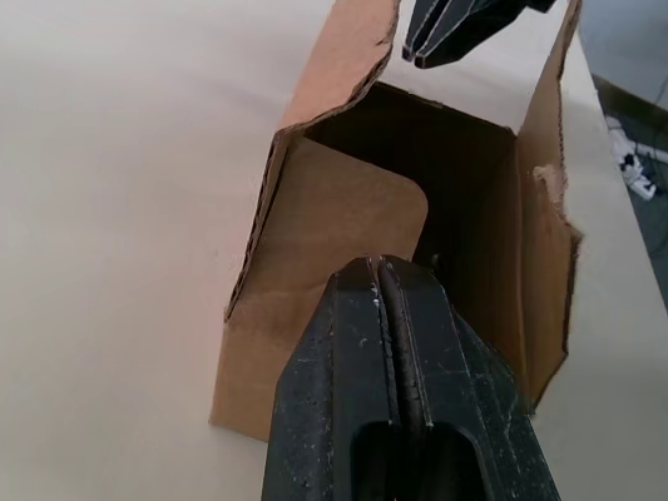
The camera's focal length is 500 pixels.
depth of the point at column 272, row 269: 4.5 in
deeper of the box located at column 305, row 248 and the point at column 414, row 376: the box located at column 305, row 248
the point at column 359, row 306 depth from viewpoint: 2.8 in
